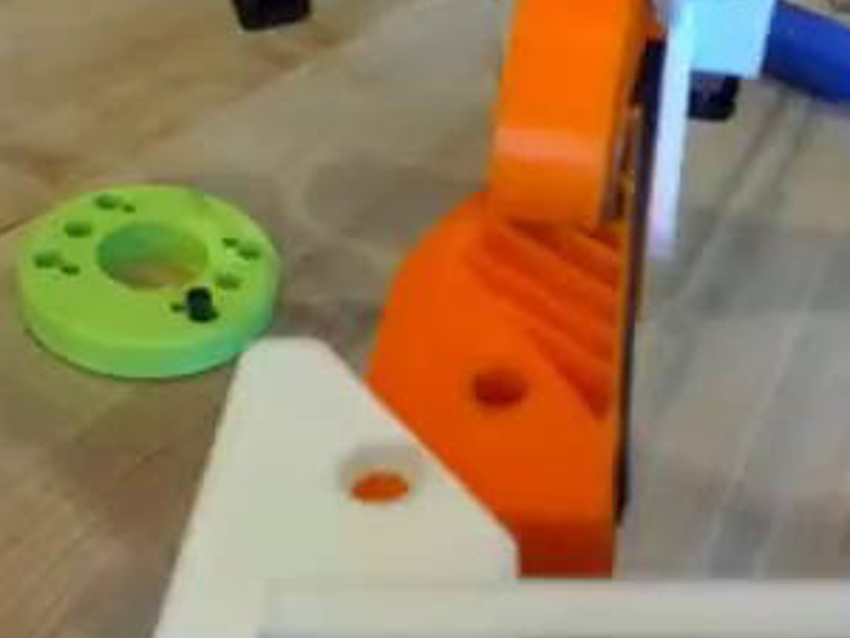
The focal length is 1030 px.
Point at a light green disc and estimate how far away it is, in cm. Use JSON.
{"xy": [145, 259], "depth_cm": 38.5}
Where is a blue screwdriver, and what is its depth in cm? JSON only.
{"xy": [825, 60], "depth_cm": 64.0}
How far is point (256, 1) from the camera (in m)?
0.35
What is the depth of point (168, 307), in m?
0.35
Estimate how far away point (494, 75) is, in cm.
58.6
